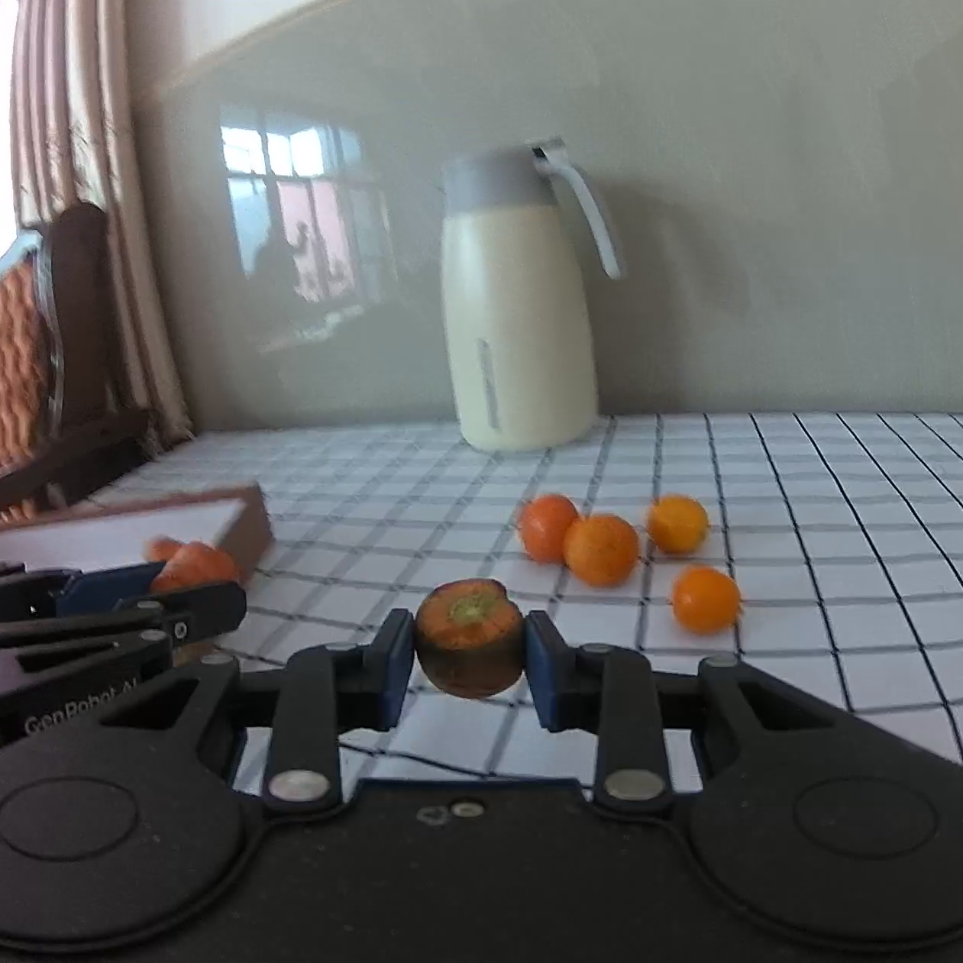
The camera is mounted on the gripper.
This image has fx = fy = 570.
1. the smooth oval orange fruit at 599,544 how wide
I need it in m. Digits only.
0.040
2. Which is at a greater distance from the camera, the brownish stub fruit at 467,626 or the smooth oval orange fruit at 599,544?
smooth oval orange fruit
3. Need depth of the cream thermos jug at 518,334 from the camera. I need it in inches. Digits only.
18.3
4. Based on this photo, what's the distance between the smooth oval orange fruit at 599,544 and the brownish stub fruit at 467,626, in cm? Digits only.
17.1
